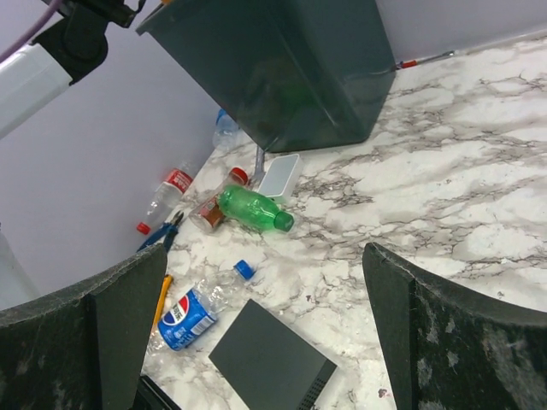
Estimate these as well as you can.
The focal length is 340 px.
Q1. Of the table at (x=479, y=154) and the green bottle at (x=252, y=209), which sits deeper in the scene?
1. the table 2. the green bottle
A1. 2. the green bottle

Q2. I'm trying to tell which is farther from the camera, the spot at pixel (x=147, y=210) or the spot at pixel (x=273, y=171).
1. the spot at pixel (x=147, y=210) 2. the spot at pixel (x=273, y=171)
A2. 1. the spot at pixel (x=147, y=210)

Q3. What is the distance between the camera and the spot at pixel (x=393, y=65)?
1. 18 cm 2. 34 cm 3. 65 cm 4. 9 cm
A3. 3. 65 cm

Q4. Which sits closer to the camera, the spot at pixel (x=502, y=133) or the spot at pixel (x=79, y=395), in this frame?
1. the spot at pixel (x=79, y=395) 2. the spot at pixel (x=502, y=133)
A4. 1. the spot at pixel (x=79, y=395)

Q5. Depth of the spot at pixel (x=193, y=340) from the viewer?
1. 29 cm 2. 52 cm
A5. 2. 52 cm

